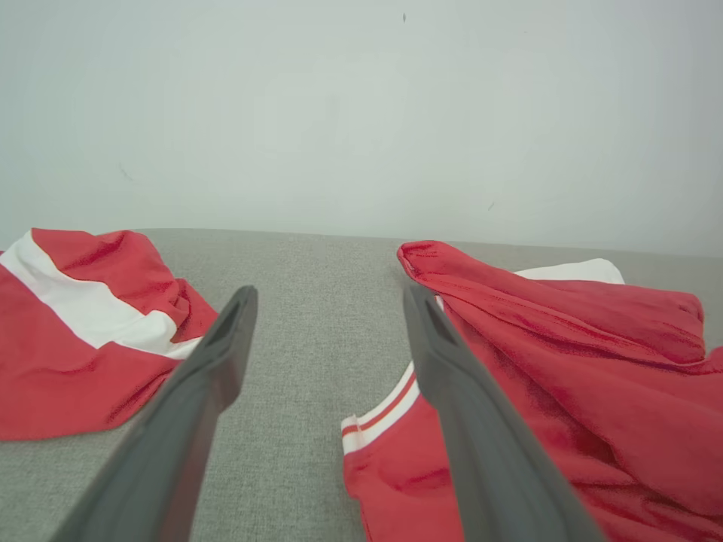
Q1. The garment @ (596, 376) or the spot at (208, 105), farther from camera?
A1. The spot at (208, 105)

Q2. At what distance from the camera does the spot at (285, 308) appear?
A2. 29 centimetres

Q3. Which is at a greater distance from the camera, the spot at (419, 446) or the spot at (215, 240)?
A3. The spot at (215, 240)

